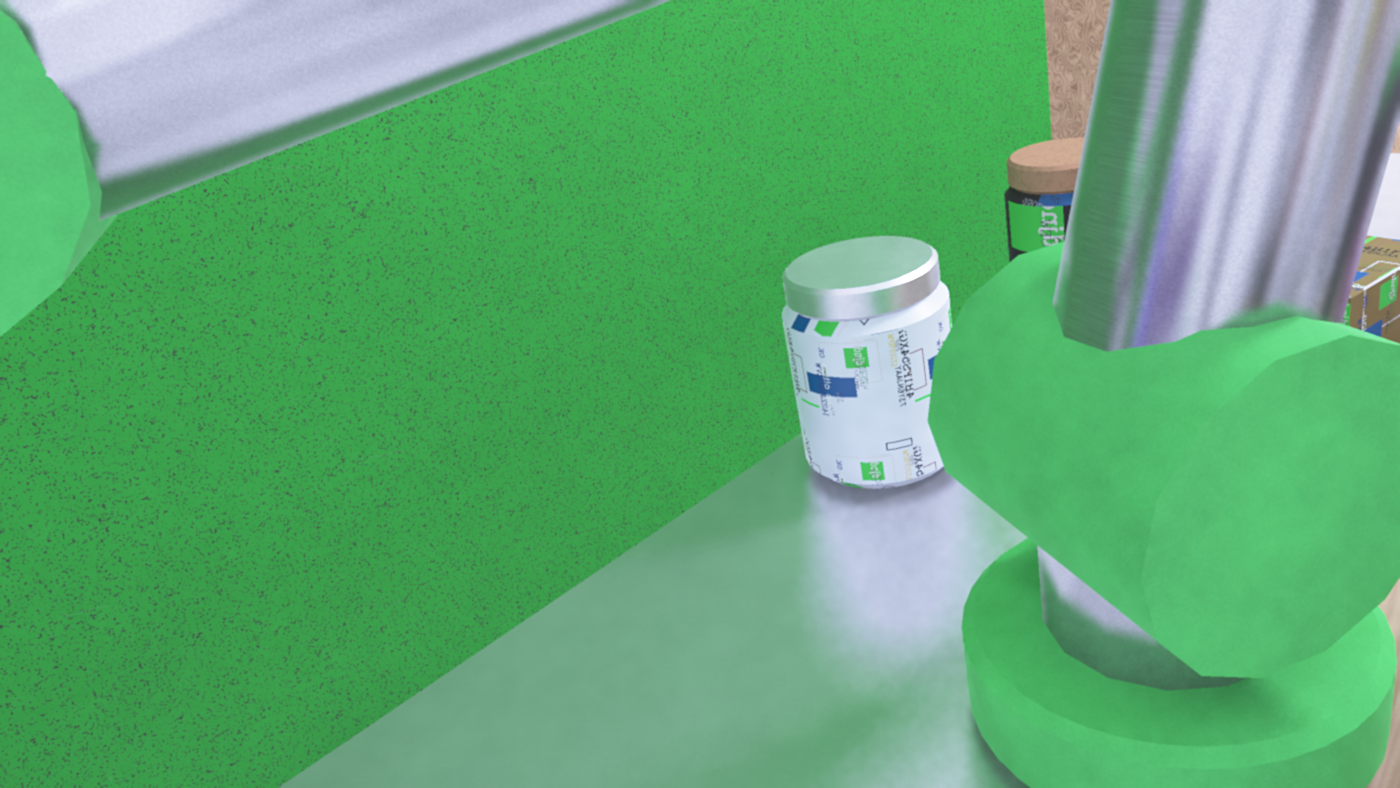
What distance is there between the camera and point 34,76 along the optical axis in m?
0.239

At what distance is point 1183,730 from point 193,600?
43.3 cm

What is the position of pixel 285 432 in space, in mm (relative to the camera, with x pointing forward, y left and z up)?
(532, 203, -19)

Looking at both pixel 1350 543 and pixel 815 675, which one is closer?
pixel 1350 543

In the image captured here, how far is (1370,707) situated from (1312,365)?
108mm

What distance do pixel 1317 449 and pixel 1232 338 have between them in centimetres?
3.4

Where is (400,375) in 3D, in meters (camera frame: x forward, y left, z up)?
(0.569, 0.157, 0.010)

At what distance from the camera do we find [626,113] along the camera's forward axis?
2.096ft

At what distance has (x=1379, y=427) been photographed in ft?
0.867

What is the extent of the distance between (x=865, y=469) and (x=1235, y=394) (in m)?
0.253

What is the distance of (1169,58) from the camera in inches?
10.07

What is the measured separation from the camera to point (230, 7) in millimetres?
236

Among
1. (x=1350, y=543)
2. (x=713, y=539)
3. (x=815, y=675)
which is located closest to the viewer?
(x=1350, y=543)

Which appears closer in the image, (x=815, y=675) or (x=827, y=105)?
(x=815, y=675)

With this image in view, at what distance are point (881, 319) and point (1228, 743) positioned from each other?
0.737 feet

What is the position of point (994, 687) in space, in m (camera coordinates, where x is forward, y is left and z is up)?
(0.326, -0.089, -0.088)

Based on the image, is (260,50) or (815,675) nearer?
(260,50)

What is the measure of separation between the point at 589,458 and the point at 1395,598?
428 mm

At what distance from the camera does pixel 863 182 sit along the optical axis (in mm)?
801

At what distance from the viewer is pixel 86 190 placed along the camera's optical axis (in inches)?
9.84

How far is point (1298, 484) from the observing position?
0.262 meters

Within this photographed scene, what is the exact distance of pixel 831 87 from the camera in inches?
29.83

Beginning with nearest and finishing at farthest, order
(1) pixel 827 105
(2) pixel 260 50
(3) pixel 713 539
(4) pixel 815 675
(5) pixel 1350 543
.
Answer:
(2) pixel 260 50 → (5) pixel 1350 543 → (4) pixel 815 675 → (3) pixel 713 539 → (1) pixel 827 105
